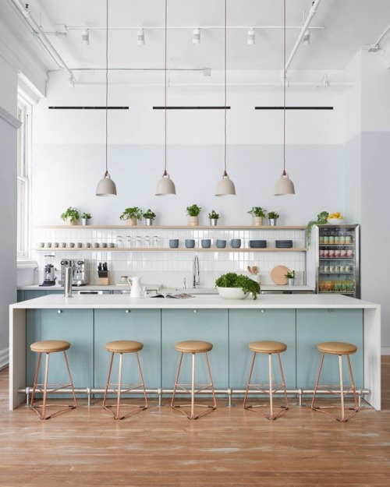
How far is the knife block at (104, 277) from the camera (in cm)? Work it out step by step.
Edge pixels: (103, 270), (103, 285)
True size ≈ 21.8 cm
Size in pixels = 285 - 270 = 15 px
Focal length ≈ 440 px
Depth = focal length * true size / size in pixels = 440 * 21.8 / 15 = 639.5 cm
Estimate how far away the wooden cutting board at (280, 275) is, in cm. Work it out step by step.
Edge pixels: (279, 265), (279, 285)
True size ≈ 30.2 cm
Size in pixels = 285 - 265 = 20 px
Depth = focal length * true size / size in pixels = 440 * 30.2 / 20 = 664.4 cm
